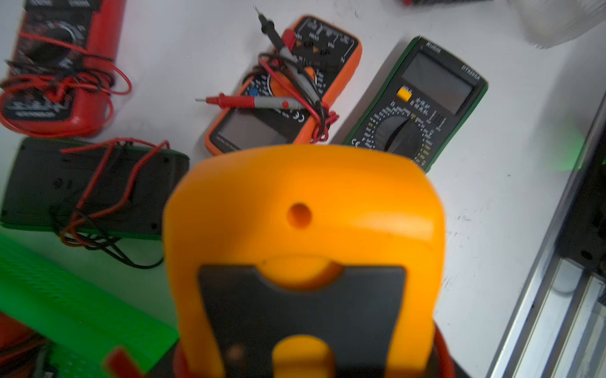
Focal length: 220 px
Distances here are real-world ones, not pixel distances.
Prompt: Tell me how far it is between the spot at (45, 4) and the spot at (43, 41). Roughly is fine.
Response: 5cm

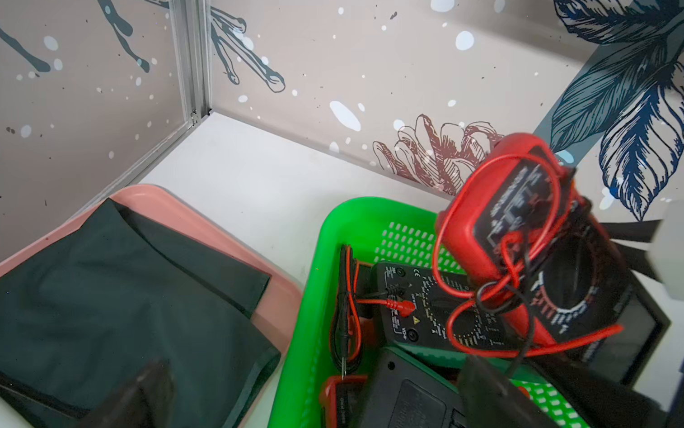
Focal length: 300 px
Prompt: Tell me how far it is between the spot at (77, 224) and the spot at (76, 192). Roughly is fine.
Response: 10cm

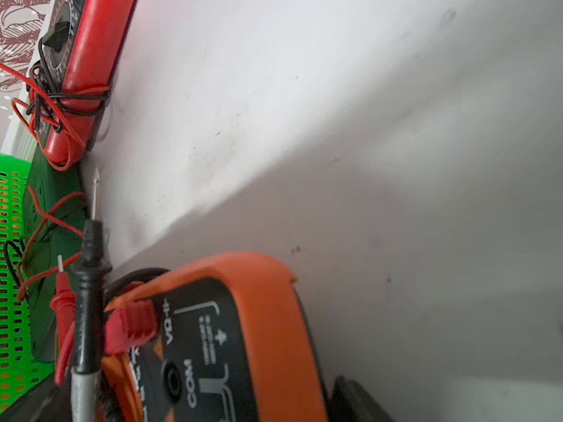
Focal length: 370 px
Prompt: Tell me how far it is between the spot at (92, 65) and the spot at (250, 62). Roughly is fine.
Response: 14cm

